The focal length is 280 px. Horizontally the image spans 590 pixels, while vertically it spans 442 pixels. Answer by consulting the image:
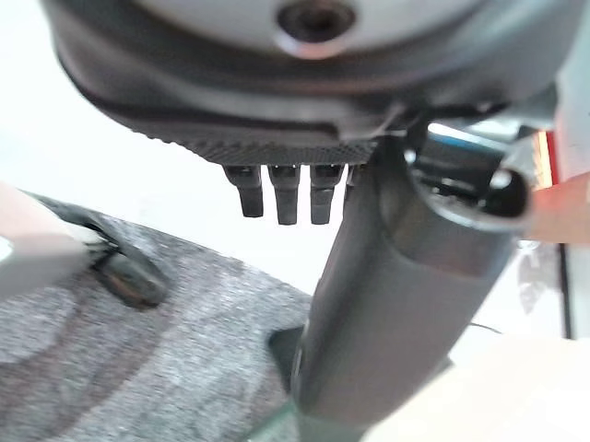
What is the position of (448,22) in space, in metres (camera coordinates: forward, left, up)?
(0.038, -0.020, 0.029)

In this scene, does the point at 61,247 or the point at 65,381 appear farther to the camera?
the point at 65,381

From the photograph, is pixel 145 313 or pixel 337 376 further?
pixel 145 313

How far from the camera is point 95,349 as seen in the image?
0.404m

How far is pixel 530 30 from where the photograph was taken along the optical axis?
0.037m

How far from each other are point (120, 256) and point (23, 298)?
131 mm

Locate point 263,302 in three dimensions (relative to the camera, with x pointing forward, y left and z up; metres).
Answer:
(0.517, 0.080, -0.128)

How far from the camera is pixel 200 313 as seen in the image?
47.0 cm

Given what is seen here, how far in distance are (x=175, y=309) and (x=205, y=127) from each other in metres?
0.464

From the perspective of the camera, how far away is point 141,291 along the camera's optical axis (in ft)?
1.368

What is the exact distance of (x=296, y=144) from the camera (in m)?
0.064

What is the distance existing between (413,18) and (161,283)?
0.476 meters

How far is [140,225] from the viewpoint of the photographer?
0.444m

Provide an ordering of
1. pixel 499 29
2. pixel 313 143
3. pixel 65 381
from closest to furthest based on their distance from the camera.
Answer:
pixel 499 29 → pixel 313 143 → pixel 65 381

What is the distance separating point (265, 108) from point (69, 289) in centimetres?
48.9

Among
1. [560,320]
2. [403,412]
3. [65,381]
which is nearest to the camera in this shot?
[403,412]

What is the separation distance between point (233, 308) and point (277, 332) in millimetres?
98

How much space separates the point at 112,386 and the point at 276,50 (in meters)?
0.524

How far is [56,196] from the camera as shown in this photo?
0.401 m

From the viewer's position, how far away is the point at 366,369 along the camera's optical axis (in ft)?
0.228

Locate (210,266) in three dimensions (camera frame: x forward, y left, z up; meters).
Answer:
(0.483, 0.166, -0.057)

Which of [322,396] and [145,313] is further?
[145,313]

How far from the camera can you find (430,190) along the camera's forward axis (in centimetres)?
5.6
